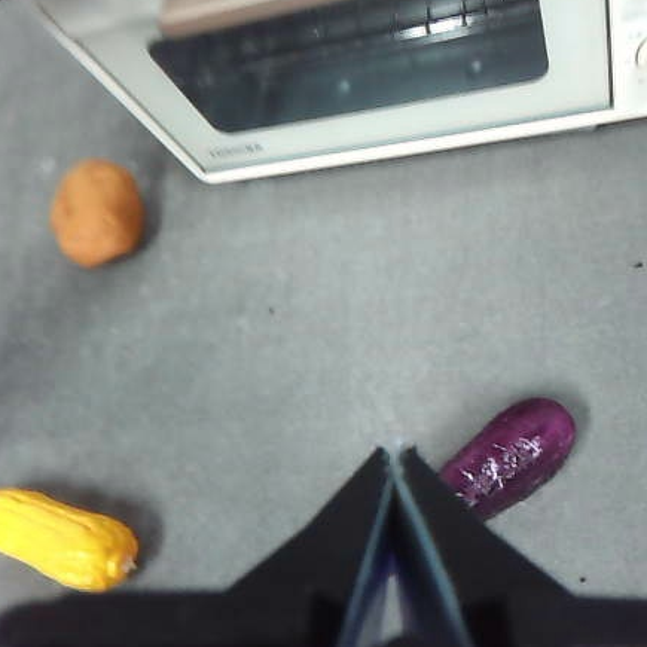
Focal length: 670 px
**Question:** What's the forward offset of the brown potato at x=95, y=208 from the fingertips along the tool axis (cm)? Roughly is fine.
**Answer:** 38

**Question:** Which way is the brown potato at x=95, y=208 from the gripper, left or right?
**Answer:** left

